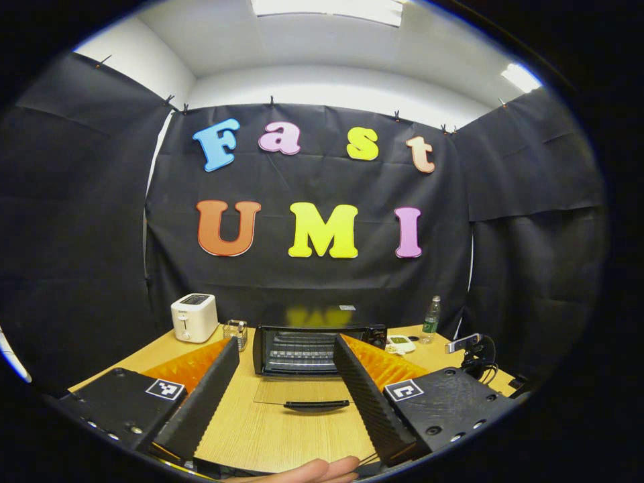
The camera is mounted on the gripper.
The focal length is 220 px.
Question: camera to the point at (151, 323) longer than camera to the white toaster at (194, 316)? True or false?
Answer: true

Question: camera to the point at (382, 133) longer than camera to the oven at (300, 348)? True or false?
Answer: true

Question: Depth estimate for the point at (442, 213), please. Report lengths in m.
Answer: 1.036 m.

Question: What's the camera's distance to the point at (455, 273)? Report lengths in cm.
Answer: I'd say 99.1 cm.

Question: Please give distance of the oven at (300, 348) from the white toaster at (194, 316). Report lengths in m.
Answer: Best guess: 0.347 m.

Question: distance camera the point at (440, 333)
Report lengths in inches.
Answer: It's roughly 38.3 in from the lens.

